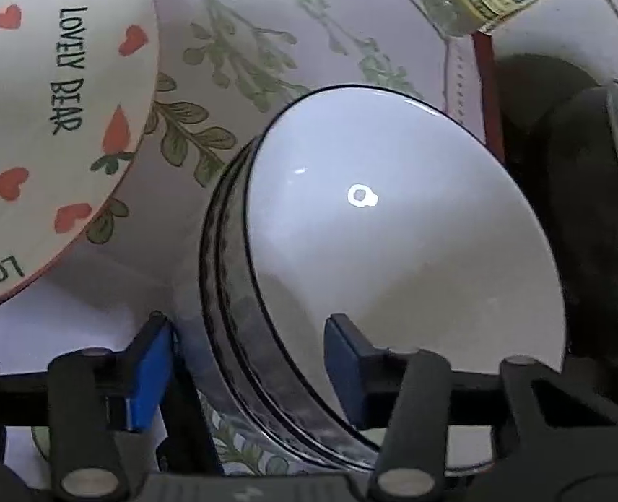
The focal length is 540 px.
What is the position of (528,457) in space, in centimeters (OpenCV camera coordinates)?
(3.1, 2.9, 6.7)

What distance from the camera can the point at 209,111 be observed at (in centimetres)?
23.1

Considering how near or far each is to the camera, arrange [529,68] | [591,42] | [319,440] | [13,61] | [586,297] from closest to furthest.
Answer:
[319,440], [13,61], [586,297], [591,42], [529,68]

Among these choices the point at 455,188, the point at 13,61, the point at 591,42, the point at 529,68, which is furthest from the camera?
the point at 529,68

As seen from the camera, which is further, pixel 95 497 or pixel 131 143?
pixel 131 143

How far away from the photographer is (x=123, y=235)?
190 millimetres

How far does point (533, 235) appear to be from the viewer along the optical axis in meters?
0.173

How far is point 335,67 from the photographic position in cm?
30.4

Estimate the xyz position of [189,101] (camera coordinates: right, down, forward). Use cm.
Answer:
(-5.2, -6.5, 22.6)

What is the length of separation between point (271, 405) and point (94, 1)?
14.6 cm

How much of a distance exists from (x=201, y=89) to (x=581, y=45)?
439 mm

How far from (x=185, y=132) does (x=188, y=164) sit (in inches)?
0.59

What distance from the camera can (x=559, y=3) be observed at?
0.442 meters

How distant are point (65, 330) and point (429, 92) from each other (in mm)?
302

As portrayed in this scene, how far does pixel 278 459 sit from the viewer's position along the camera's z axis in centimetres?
21.0

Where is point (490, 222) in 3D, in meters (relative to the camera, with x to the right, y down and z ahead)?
(0.063, -0.009, 0.180)

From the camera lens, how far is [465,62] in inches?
16.90

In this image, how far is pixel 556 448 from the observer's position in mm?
68

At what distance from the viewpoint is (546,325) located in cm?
16.4

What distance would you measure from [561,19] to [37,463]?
0.546 meters

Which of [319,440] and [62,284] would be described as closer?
[319,440]

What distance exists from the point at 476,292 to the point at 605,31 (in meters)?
0.439

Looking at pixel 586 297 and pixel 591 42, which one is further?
pixel 591 42
